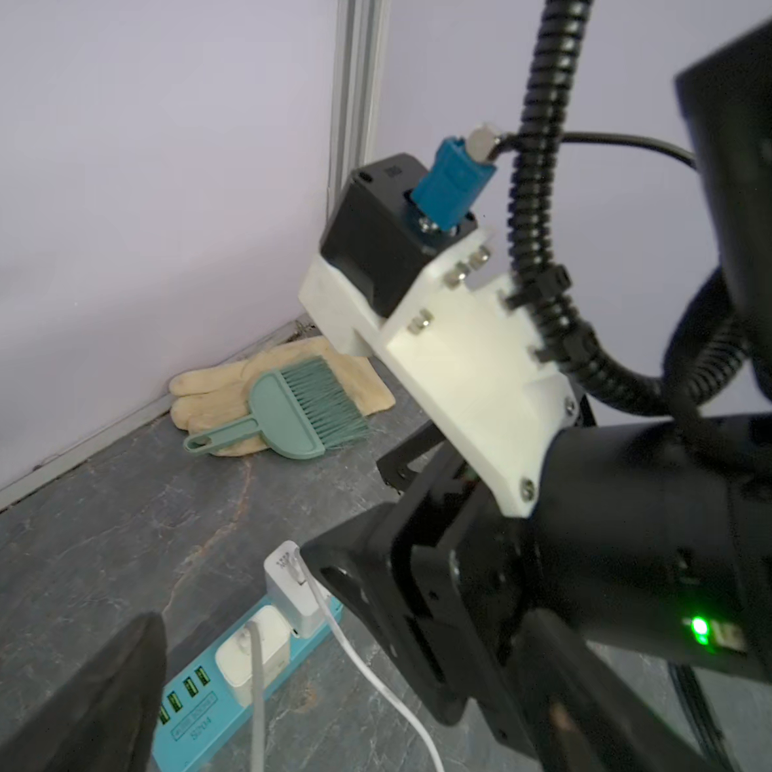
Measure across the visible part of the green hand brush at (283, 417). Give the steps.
Actual size ≈ 18.8 cm
Edge pixels: (196, 454), (345, 392)
Size in pixels = √((345 − 196)² + (454 − 392)²) = 161 px
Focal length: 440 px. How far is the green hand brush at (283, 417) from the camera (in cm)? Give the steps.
Depth = focal length × actual size / size in pixels = 440 × 18.8 / 161 = 51.4 cm
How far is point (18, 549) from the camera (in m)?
0.40
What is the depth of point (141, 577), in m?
0.39
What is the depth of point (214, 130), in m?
0.43
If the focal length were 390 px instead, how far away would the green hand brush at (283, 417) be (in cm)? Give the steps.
Depth = focal length × actual size / size in pixels = 390 × 18.8 / 161 = 45.5 cm
